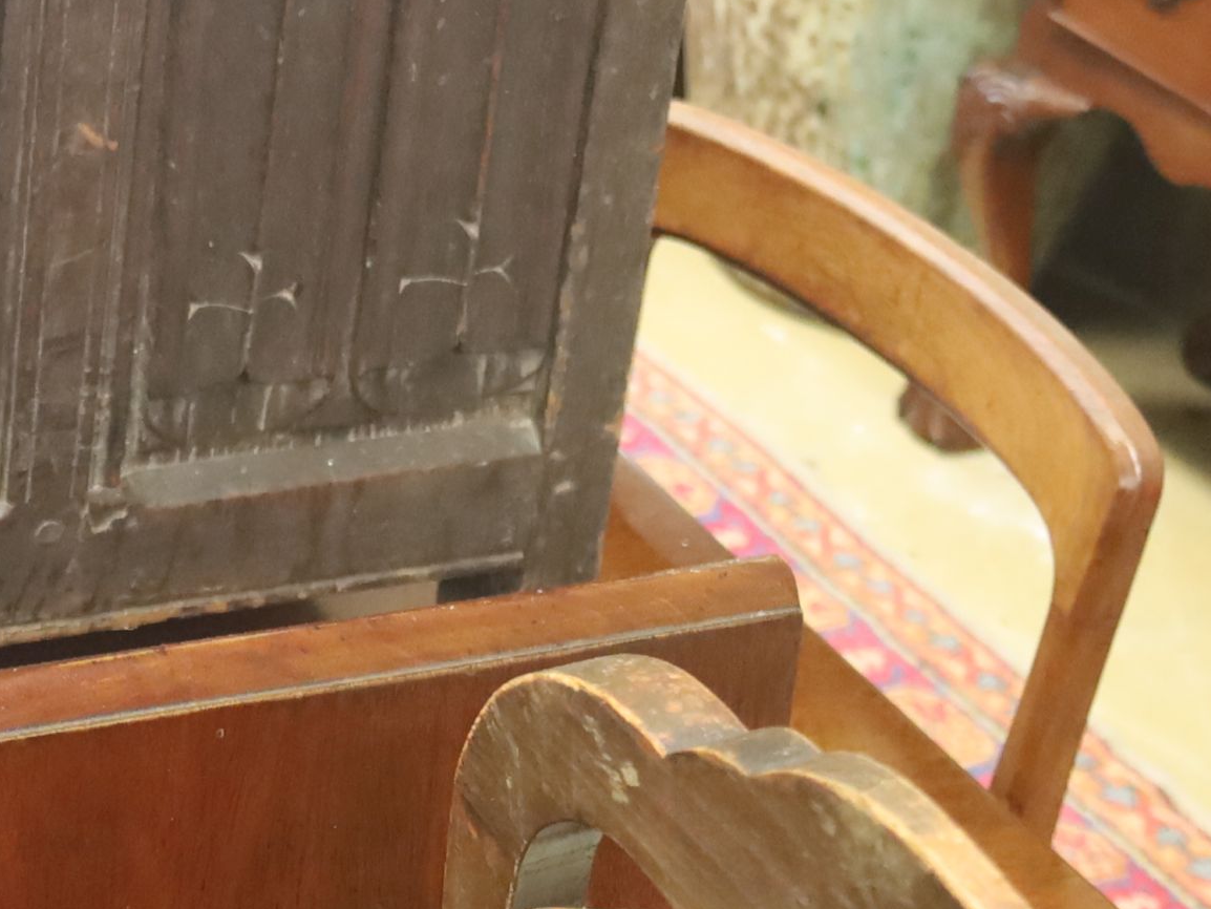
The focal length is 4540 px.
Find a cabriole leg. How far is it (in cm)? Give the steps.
Position in the image: (996, 198)
Edges: (939, 447), (1024, 66)
Span in the image = sqrt((1024 - 939)**2 + (447 - 66)**2) = 390 px
True span ~ 31.0 cm
Depth = focal length * true span / span in the image = 4540 * 31.0 / 390 = 360.9 cm
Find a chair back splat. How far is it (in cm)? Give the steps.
Position in the image: (971, 368)
Edges: (681, 104), (1109, 646)
Span in the image = sqrt((1109 - 681)**2 + (646 - 104)**2) = 691 px
True span ~ 32.9 cm
Depth = focal length * true span / span in the image = 4540 * 32.9 / 691 = 216.2 cm
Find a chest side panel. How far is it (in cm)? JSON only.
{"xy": [36, 35], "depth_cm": 182.9}
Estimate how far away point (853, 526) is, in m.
3.45
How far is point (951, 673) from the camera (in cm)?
322.1
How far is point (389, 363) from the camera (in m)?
1.95
